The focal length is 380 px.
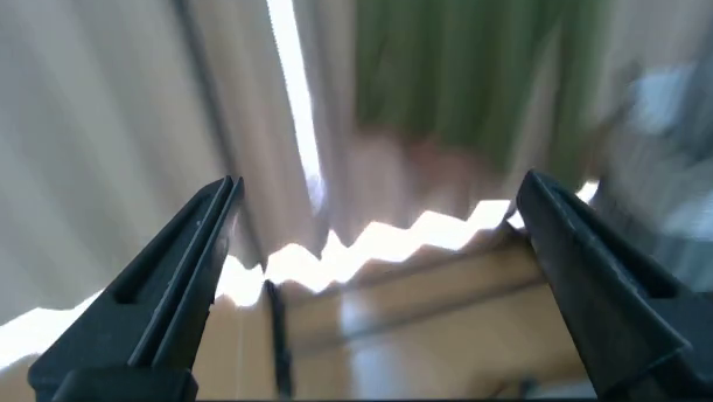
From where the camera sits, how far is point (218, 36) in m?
0.796

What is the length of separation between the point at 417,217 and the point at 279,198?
1.313 ft

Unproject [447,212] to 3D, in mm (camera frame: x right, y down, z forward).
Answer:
(265, 31, 1132)

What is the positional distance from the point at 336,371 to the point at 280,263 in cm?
39.4

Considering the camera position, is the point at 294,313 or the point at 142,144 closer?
the point at 142,144

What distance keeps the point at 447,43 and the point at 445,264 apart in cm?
62.0

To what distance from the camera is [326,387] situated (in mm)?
835

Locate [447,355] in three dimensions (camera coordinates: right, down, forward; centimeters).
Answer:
(20.4, 34.9, 86.6)

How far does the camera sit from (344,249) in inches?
44.32

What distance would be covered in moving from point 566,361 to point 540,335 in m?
0.073

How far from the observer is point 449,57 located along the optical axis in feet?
2.288

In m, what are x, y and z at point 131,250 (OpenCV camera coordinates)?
(-0.605, 0.133, 1.015)

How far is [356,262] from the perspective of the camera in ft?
3.746

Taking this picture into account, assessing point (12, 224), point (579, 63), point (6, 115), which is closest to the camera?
point (579, 63)

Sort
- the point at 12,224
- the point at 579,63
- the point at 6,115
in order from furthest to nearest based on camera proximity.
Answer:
the point at 12,224, the point at 6,115, the point at 579,63

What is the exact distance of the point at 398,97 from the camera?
83.2 cm

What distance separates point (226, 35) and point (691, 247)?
96.4cm

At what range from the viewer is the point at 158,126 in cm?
83.9

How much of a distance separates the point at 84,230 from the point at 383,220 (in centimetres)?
77.5

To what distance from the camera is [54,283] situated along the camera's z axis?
994 millimetres

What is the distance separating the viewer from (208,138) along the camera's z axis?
863mm

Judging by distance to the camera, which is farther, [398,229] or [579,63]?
[398,229]
